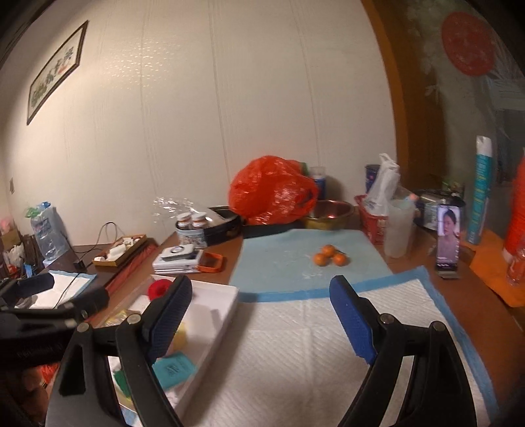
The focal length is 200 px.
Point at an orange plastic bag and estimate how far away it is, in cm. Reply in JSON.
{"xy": [268, 191], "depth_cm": 63.3}
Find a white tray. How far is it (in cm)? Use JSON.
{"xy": [206, 319], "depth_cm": 35.7}
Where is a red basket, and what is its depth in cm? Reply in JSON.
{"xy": [372, 224], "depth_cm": 50.9}
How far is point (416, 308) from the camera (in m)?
0.278
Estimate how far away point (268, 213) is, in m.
0.644
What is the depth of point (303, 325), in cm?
32.0
